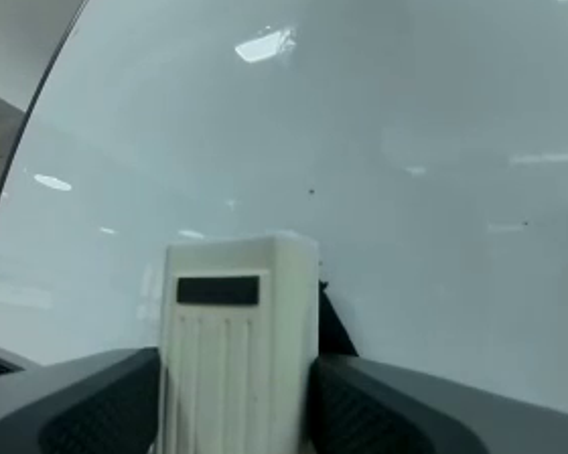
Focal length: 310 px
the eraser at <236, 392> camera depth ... 8.2 cm
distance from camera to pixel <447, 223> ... 11.4 cm
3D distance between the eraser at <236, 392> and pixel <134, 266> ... 12.8 cm
